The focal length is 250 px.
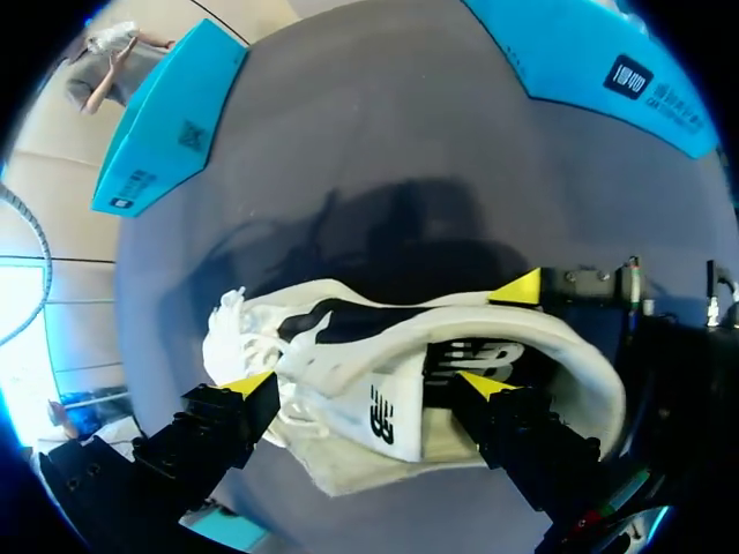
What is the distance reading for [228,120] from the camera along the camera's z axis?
0.854ft

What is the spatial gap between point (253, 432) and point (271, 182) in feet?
0.740

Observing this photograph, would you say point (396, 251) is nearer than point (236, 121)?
Yes

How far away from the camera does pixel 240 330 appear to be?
152 mm

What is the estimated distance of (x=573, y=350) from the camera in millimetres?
84

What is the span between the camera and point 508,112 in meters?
0.152

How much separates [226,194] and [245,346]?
0.653ft

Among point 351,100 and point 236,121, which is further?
point 236,121

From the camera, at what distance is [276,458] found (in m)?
0.223

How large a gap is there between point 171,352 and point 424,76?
50.9 centimetres

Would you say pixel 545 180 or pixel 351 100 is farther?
pixel 351 100

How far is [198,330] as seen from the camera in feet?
0.859

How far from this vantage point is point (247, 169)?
0.777 ft

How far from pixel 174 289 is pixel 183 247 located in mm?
65

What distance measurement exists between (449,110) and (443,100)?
0.013 meters

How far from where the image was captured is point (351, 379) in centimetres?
9.0

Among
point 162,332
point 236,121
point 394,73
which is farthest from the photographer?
point 162,332

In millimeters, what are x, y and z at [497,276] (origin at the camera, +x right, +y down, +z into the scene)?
(94, -5, 160)

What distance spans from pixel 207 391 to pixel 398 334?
0.078m

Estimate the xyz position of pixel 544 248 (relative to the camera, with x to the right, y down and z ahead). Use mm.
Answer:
(133, -26, 148)

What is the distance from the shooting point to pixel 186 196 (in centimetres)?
28.1

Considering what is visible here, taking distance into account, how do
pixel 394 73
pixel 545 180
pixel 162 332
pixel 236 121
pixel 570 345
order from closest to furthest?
pixel 570 345 < pixel 545 180 < pixel 394 73 < pixel 236 121 < pixel 162 332

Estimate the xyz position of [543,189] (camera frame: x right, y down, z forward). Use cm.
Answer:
(13.9, -7.4, 14.6)
